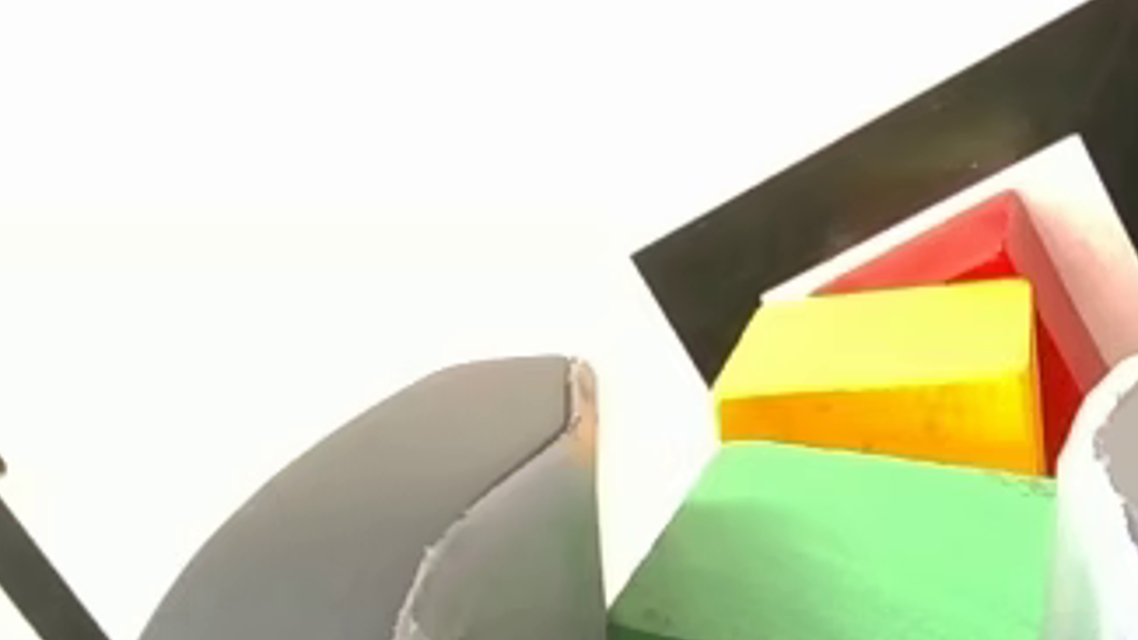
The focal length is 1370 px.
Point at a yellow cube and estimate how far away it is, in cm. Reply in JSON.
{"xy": [915, 372], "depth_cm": 16.9}
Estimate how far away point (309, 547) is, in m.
0.092
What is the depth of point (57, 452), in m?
0.317
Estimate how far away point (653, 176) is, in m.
0.248
